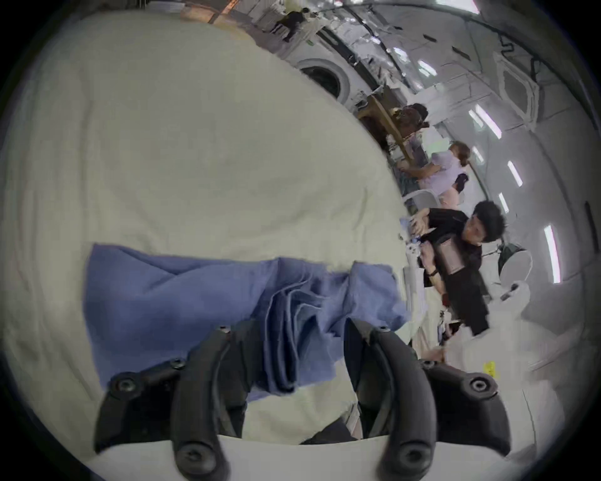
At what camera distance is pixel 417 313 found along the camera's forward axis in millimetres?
595

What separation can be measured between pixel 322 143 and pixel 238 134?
0.795 feet

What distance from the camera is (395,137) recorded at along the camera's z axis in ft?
3.969

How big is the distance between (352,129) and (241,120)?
623mm

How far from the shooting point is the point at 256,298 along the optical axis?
16.4cm

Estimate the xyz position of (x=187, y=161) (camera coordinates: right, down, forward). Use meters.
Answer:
(-0.120, -0.085, 0.154)

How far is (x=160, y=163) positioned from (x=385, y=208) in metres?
0.641

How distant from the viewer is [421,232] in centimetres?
84.2

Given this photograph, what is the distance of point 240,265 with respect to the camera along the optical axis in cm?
16.6

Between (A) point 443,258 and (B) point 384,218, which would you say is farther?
(B) point 384,218

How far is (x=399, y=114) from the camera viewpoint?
1126 millimetres

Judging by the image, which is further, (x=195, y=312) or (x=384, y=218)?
(x=384, y=218)

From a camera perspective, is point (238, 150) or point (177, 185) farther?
point (238, 150)

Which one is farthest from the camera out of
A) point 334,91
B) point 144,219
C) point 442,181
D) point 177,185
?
point 442,181

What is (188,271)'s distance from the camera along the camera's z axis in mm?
130

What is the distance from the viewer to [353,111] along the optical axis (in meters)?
1.098

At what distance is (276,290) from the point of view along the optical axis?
0.175m

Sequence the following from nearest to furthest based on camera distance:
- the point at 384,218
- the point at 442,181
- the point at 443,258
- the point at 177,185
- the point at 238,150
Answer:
the point at 177,185 < the point at 443,258 < the point at 238,150 < the point at 384,218 < the point at 442,181

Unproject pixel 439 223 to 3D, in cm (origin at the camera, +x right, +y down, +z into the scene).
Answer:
(86.6, -10.9, 89.6)

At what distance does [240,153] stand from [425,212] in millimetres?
1132

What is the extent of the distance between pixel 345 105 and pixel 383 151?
700mm

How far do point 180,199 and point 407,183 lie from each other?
63.53 inches

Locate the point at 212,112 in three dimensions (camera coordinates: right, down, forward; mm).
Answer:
(-124, -180, 188)
